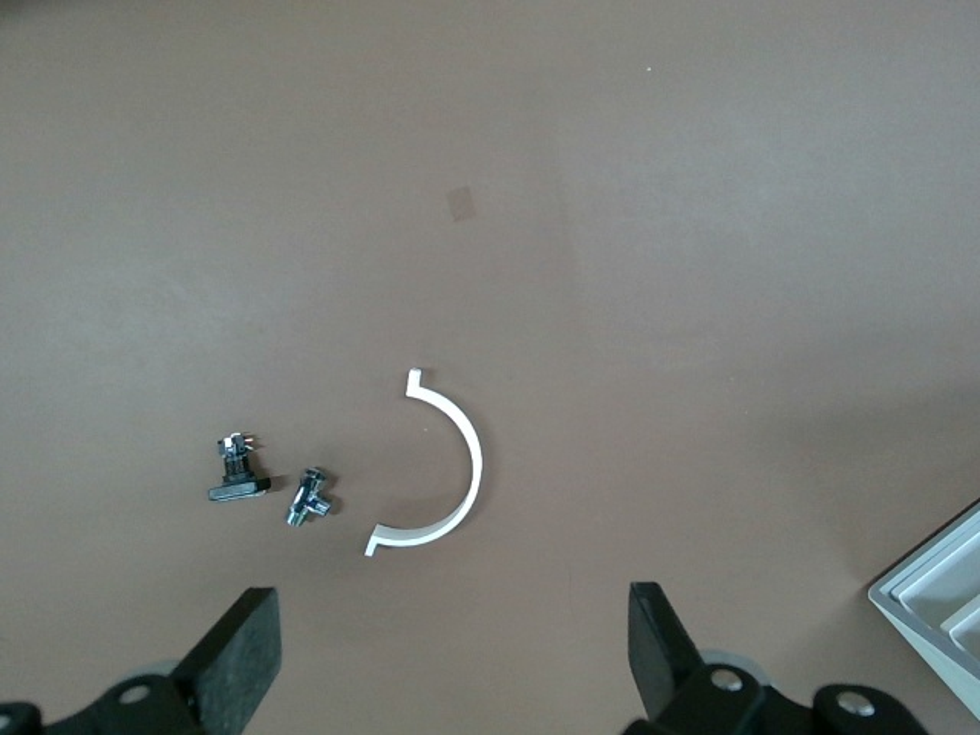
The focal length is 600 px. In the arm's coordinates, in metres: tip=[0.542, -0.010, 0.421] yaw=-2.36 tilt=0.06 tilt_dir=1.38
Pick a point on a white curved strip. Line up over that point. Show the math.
White curved strip: at (476, 461)
Spot straight below the gripper: (504, 385)
Offset right in the image ≈ -0.028 m
Offset up in the image ≈ -0.074 m
Image right, in the arm's axes = (cos(yaw), sin(yaw)) = (cos(-2.36), sin(-2.36)) = (-0.710, -0.704)
Image up, in the arm's axes = (-sin(yaw), cos(yaw)) = (0.704, -0.710)
Move = offset right × image right + offset up × image up = -0.028 × (-0.710, -0.704) + (-0.074) × (0.704, -0.710) = (-0.032, 0.072) m
Target = tip + move = (0.542, -0.010) + (-0.032, 0.072) = (0.510, 0.062) m
Length of the move = √((-0.032)² + 0.072²) = 0.079 m
Lined up already (within 0.02 m)? 0.079 ≥ 0.02, so no
